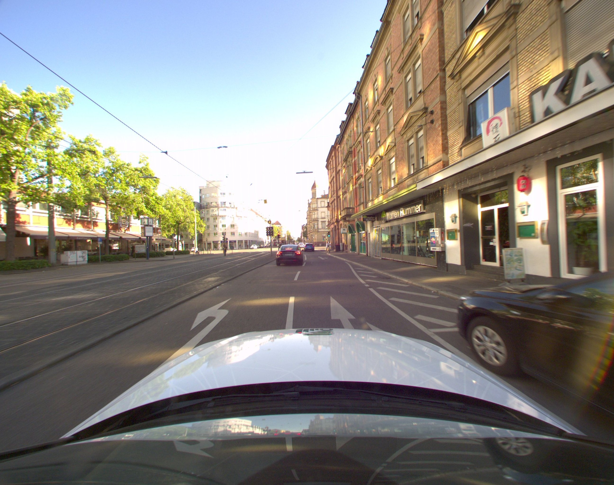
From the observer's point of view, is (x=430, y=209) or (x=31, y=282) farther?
(x=31, y=282)

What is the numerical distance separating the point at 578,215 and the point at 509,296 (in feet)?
17.9

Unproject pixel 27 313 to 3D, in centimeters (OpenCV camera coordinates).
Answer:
(-657, 165, 531)

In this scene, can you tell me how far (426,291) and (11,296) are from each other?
13.6 meters

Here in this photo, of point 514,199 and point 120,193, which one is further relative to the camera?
point 120,193

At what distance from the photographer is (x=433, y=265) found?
11.3m

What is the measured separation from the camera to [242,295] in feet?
22.4

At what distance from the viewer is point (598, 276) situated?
6.15 ft

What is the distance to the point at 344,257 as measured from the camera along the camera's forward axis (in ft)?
72.5

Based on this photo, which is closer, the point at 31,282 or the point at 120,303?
the point at 120,303

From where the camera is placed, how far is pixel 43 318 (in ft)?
16.0

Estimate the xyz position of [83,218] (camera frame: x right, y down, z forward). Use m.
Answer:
(-31.36, -3.09, 31.70)

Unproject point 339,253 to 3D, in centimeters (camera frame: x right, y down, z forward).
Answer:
(368, 155, 3032)

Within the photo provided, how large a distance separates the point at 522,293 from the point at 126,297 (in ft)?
29.1

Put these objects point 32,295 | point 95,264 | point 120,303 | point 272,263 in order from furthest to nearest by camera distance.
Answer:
point 95,264, point 272,263, point 32,295, point 120,303

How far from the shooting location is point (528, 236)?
6556mm

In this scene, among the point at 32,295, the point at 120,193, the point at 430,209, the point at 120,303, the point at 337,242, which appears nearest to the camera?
the point at 120,303

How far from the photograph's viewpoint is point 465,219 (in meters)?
9.14

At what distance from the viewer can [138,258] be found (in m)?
33.5

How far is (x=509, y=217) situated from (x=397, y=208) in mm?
7365

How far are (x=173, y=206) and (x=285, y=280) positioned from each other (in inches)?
1671

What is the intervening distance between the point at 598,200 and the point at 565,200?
0.72 meters

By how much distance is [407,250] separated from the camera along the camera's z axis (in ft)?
47.2
